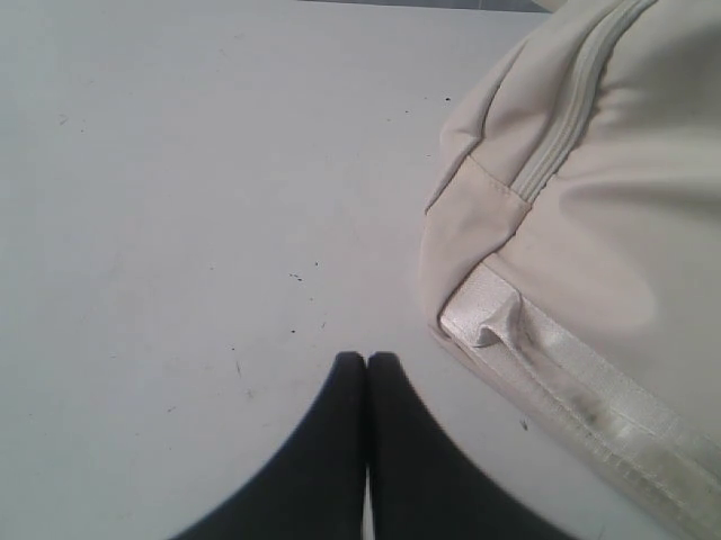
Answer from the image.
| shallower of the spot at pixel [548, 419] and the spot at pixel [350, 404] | the spot at pixel [350, 404] |
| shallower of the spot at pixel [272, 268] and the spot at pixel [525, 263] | the spot at pixel [525, 263] |
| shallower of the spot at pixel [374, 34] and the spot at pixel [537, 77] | the spot at pixel [537, 77] |
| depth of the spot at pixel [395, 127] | 44.3 centimeters |
